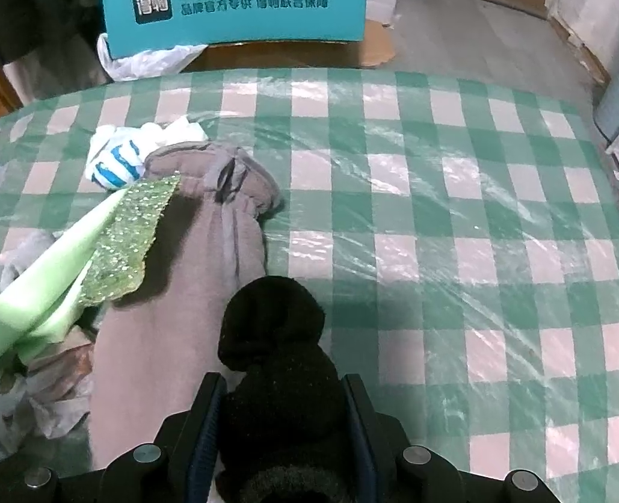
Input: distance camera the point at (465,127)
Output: Roughly 28.9 cm.
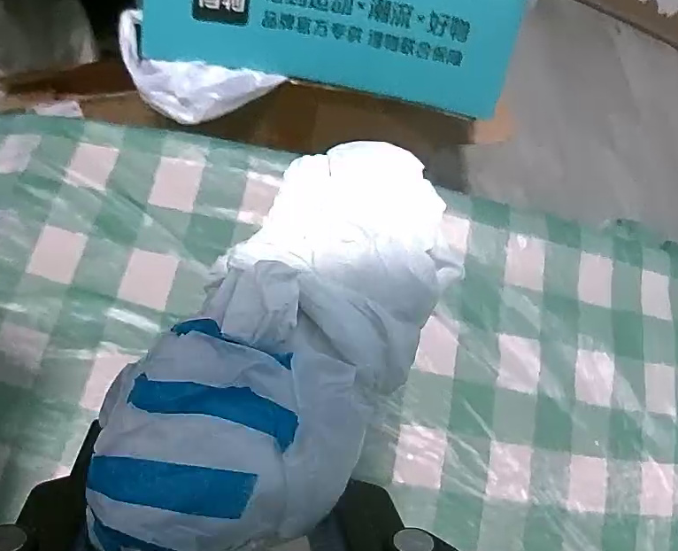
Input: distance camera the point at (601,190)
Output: Roughly 97.8 cm.
